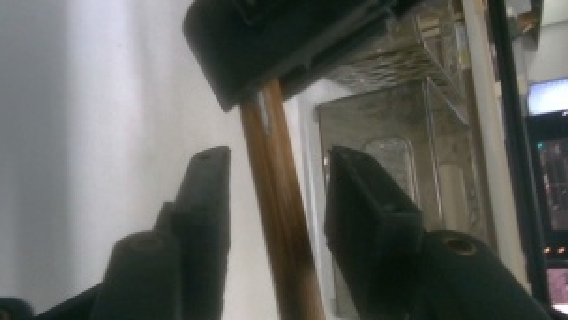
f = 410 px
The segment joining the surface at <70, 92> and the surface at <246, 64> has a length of seven centimetres.
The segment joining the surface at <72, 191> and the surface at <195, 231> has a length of seven centimetres.
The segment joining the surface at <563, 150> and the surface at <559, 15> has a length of two hundred eleven centimetres.
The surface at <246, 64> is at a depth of eight centimetres.
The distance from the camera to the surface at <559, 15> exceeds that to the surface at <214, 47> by three hundred twenty-three centimetres.
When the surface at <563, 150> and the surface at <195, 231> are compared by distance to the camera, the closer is the surface at <195, 231>.
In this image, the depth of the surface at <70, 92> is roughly twelve centimetres.
